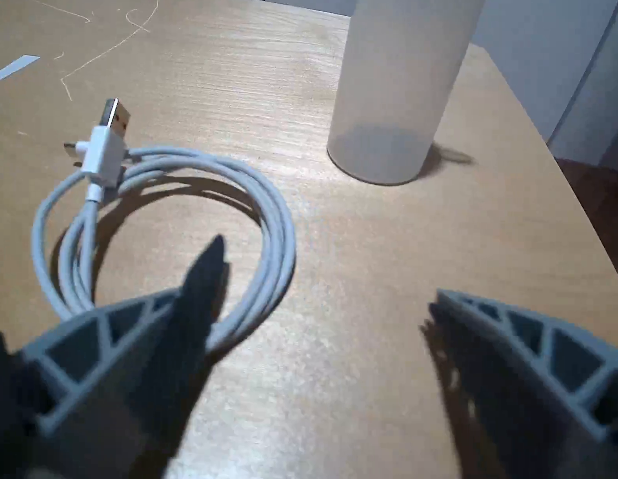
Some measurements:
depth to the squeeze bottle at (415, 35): 5.1in
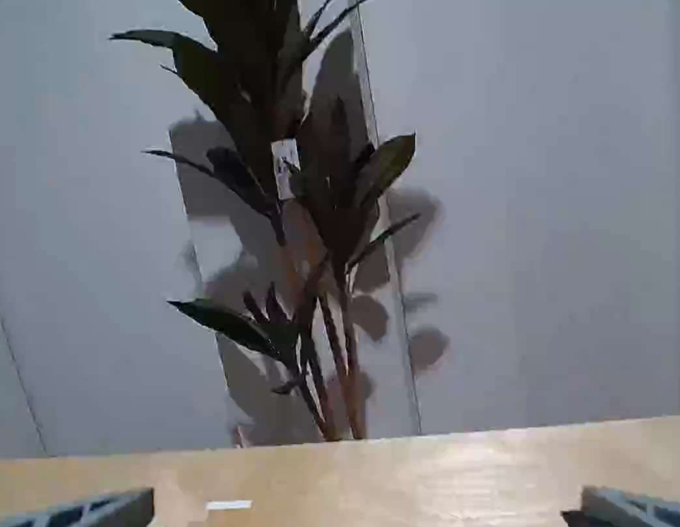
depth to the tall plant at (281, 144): 55.7in
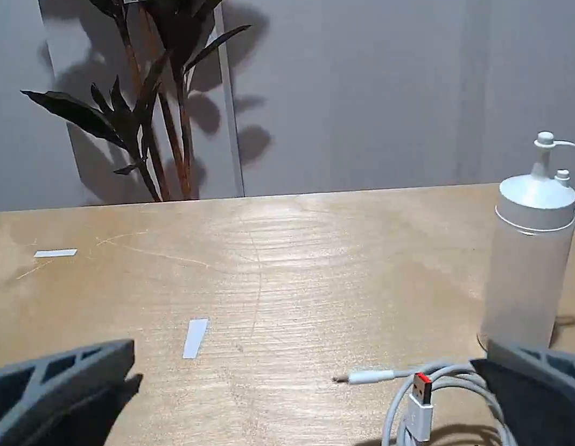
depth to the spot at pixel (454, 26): 65.1in
